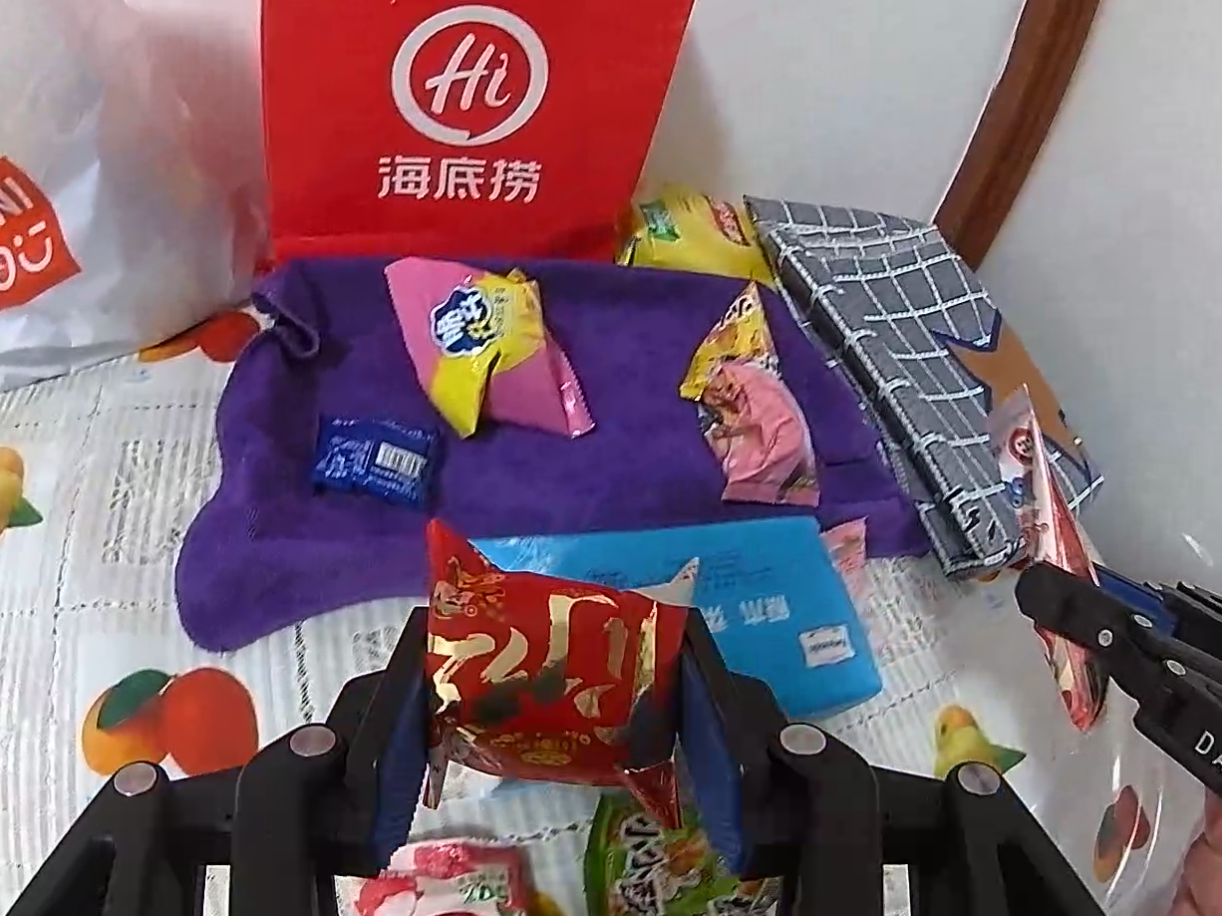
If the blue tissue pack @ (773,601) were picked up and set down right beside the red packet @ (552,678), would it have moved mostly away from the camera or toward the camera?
toward the camera

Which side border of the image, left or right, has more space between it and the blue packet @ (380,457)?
right

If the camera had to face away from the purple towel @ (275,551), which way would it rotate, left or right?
right

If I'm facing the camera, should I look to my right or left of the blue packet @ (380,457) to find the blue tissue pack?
left

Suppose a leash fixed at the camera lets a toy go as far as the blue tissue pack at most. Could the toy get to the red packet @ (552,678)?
yes

